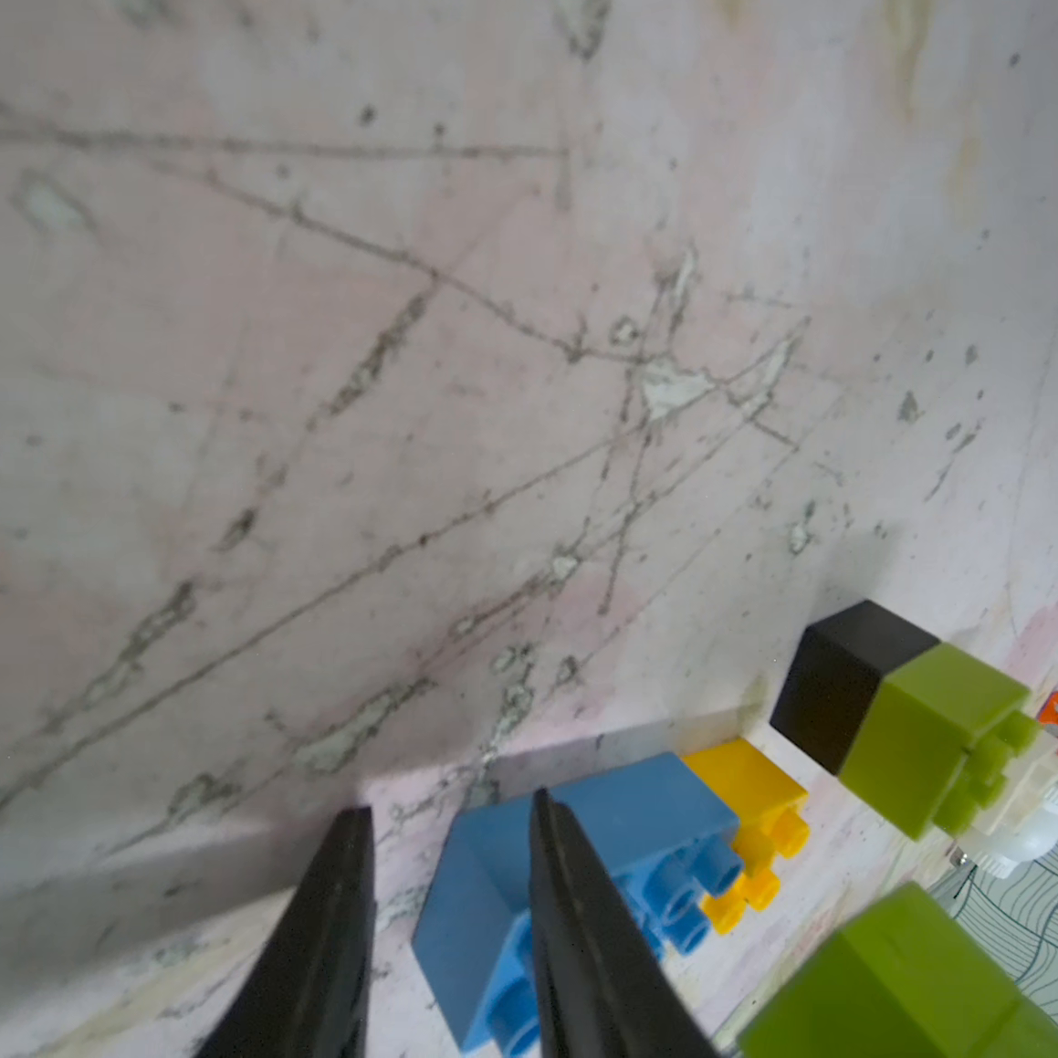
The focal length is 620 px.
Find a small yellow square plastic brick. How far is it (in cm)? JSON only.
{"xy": [761, 793], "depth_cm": 14.2}
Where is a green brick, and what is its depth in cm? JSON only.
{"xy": [944, 725], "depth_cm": 13.3}
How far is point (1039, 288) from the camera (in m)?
0.151
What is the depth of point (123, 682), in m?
0.066
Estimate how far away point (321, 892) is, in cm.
7.6
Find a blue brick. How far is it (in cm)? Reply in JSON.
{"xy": [652, 839], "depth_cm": 11.2}
